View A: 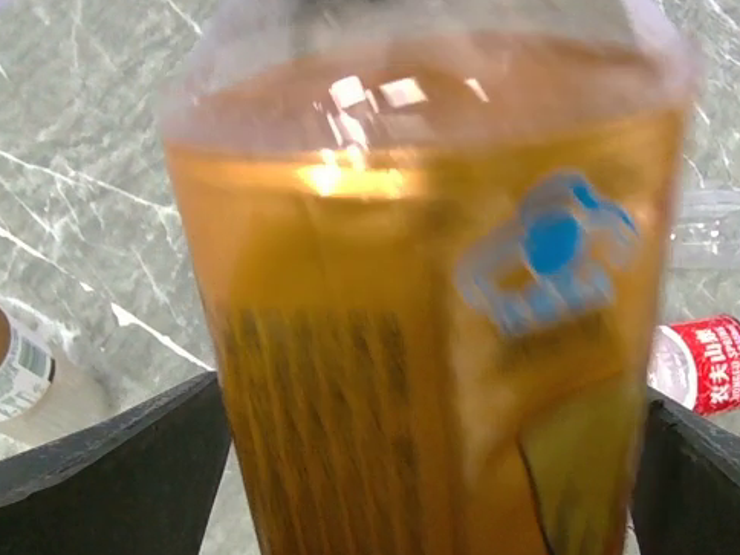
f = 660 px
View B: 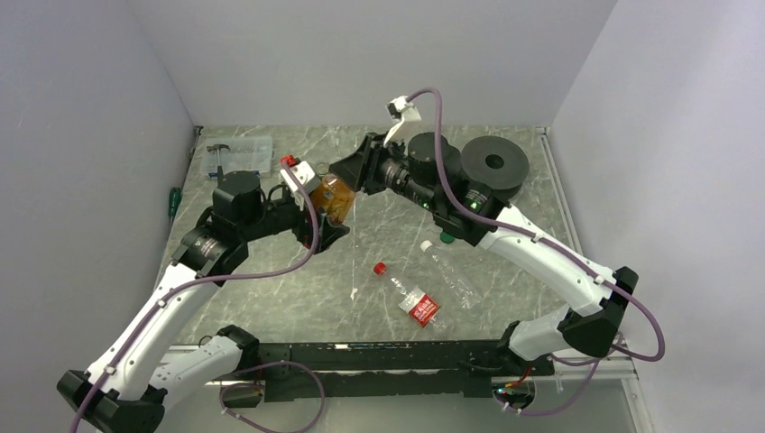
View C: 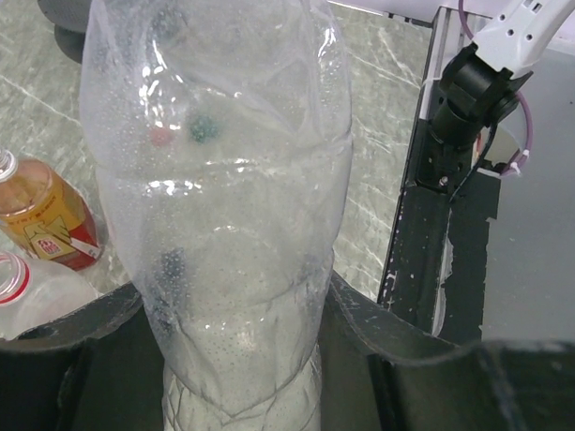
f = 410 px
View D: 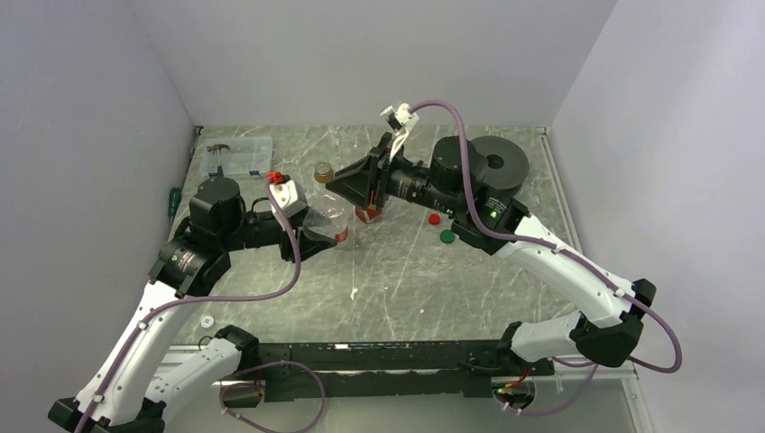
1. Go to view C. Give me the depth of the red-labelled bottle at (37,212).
~347 mm.
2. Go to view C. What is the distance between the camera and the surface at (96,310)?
~87 mm.
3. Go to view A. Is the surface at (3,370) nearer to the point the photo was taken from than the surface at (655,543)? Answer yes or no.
No.
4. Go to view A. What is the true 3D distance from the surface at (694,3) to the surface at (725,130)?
~154 mm.
